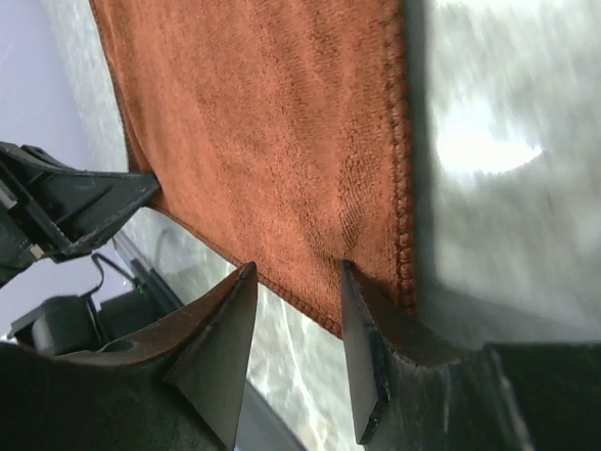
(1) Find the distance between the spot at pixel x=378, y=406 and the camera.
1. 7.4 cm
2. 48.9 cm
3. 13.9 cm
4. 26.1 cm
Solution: 1
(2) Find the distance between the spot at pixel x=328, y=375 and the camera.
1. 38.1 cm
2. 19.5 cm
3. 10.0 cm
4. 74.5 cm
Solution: 2
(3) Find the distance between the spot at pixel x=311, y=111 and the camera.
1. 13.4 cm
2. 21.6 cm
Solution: 1
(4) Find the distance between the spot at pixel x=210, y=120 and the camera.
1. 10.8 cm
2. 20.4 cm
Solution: 2
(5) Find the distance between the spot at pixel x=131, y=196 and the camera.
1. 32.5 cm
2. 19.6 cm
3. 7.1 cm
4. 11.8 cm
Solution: 1
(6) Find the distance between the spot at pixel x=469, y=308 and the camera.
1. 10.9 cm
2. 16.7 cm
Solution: 1
